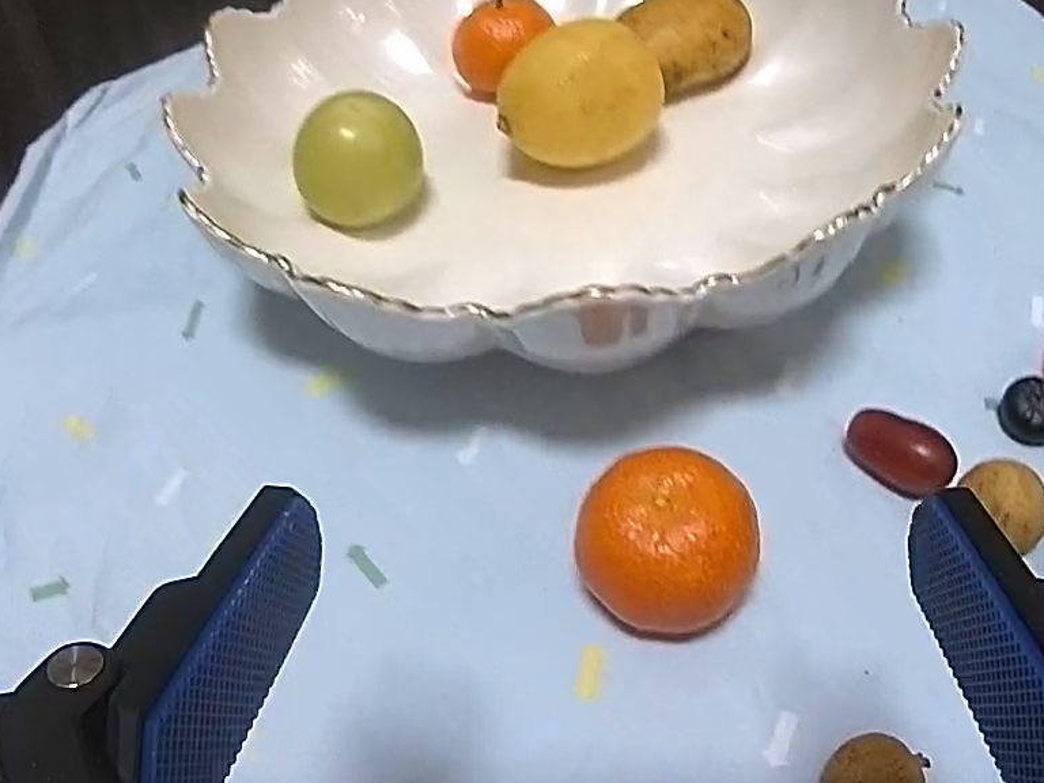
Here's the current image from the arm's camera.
(1) If you tore the picture into two strips with a vertical tear separating the mandarin at pixel column 665, row 541 from the green round fruit at pixel column 358, row 161, which strip would the green round fruit at pixel column 358, row 161 be on, the right or left strip?
Solution: Left.
(2) After img = np.flipud(img), which side of the green round fruit at pixel column 358, row 161 is the lemon on, left or right?
Solution: Right.
(3) If every pixel's x were replaced by width minus x, which side would the brownish oval fruit at pixel column 691, row 40 land on, right or left?
Solution: Left.
(4) Which direction should the mandarin at pixel column 665, row 541 be nudged, left or right, to bring it sideways toward the blueberry in the picture?
Solution: Right.
(5) If a tool sweeps the brownish oval fruit at pixel column 691, row 40 leftward in the camera image, does the brownish oval fruit at pixel column 691, row 40 get closer to the blueberry?
Solution: No.
